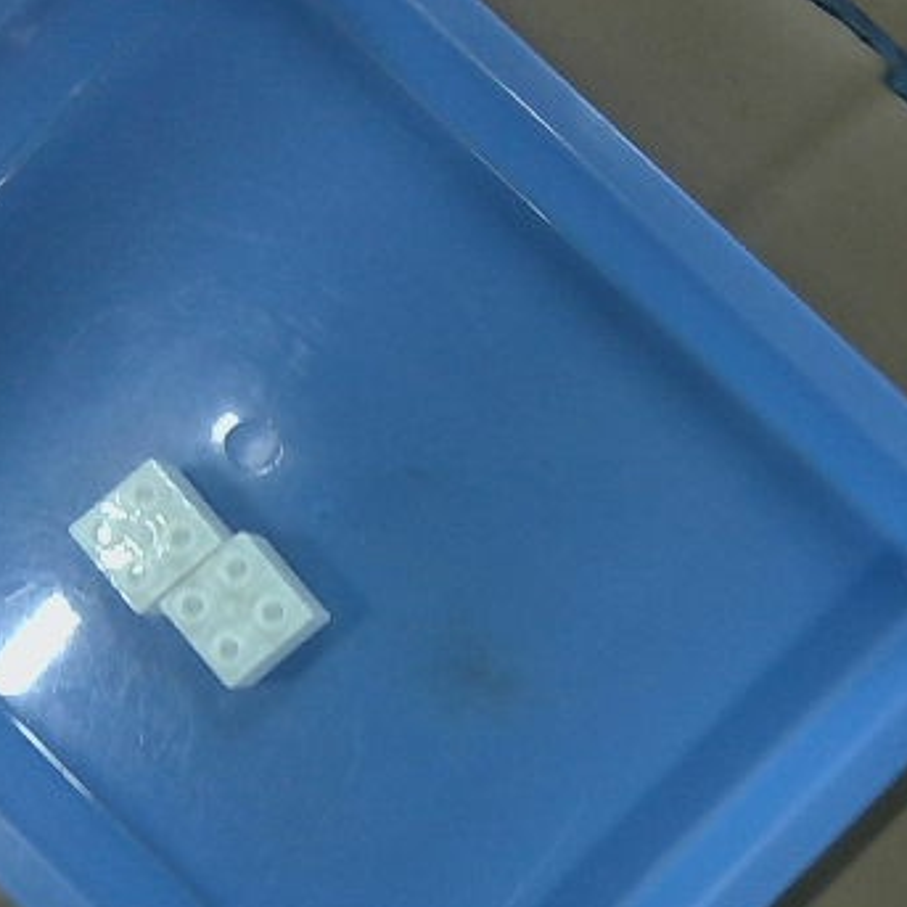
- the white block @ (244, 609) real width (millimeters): 34
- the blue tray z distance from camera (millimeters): 358
